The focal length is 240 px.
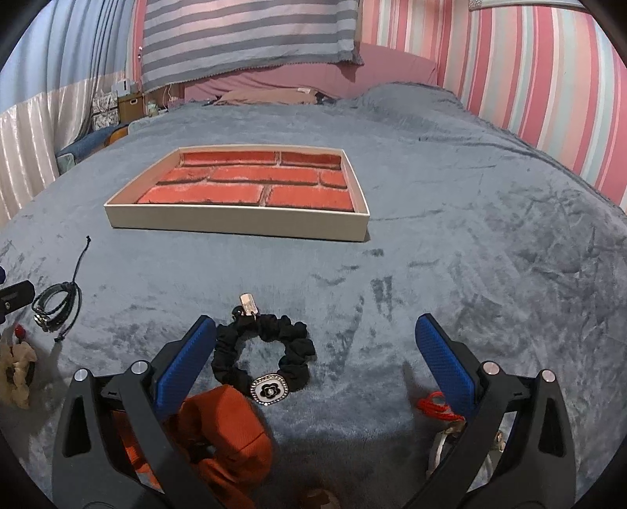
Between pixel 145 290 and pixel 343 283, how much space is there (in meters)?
0.179

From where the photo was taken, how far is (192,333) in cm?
9.0

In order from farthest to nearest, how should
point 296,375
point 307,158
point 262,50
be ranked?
1. point 262,50
2. point 307,158
3. point 296,375

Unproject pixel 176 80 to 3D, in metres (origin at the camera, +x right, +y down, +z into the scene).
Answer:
(-1.066, -1.313, 1.321)

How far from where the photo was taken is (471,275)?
21.9 cm

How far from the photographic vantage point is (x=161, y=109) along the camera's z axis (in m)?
1.526

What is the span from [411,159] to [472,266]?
1.220ft

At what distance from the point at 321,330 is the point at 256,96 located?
63.91 inches

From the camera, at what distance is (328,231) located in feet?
0.826

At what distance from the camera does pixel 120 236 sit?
0.759ft

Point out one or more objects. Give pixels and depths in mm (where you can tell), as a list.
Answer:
- bracelet (56, 303)
- orange scrunchie (223, 435): 84 mm
- black scrunchie (266, 354): 152 mm

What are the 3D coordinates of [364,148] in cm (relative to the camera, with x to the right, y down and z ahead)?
(13.0, -25.9, 57.6)

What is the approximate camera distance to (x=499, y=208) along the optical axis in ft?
1.012

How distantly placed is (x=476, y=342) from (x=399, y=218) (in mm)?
188

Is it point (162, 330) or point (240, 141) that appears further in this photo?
point (240, 141)

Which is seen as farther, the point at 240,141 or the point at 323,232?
the point at 240,141

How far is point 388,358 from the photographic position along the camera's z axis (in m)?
0.153

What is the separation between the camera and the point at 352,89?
4.929 ft
